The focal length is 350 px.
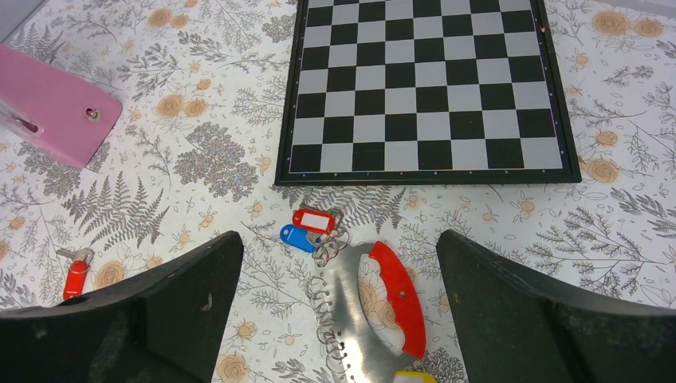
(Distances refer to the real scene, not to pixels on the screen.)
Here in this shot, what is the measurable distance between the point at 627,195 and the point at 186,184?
0.492 metres

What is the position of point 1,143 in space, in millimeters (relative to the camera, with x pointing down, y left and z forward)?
(-77, 501, 505)

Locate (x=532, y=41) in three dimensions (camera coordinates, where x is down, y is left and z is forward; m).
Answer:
(-0.182, -0.225, 0.402)

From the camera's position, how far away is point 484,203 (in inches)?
14.35

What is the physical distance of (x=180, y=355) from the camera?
93 mm

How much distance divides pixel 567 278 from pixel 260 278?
0.309m

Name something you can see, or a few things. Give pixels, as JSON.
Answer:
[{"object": "keyring", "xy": [375, 311]}]

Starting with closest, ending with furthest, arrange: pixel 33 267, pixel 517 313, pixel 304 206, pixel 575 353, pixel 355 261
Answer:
pixel 575 353 → pixel 517 313 → pixel 355 261 → pixel 304 206 → pixel 33 267

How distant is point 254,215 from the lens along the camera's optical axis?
401mm

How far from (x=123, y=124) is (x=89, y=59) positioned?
0.158 meters

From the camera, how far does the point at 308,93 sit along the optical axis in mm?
424

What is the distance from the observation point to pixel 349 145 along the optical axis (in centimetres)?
39.0

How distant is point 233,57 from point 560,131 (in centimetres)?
42.8

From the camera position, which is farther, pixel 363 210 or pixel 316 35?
pixel 316 35

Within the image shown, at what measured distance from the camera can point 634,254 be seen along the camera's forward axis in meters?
0.325

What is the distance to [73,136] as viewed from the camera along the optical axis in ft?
1.450

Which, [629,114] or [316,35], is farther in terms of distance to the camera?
[316,35]

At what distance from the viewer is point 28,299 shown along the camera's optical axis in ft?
1.339
